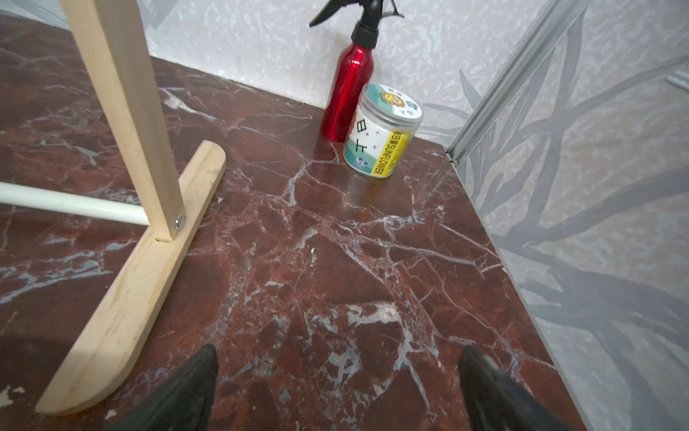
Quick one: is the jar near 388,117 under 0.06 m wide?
No
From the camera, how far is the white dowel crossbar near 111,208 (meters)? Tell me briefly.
Close to 0.178 m.
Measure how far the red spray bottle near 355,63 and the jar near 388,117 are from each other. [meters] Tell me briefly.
It comes to 0.081 m.
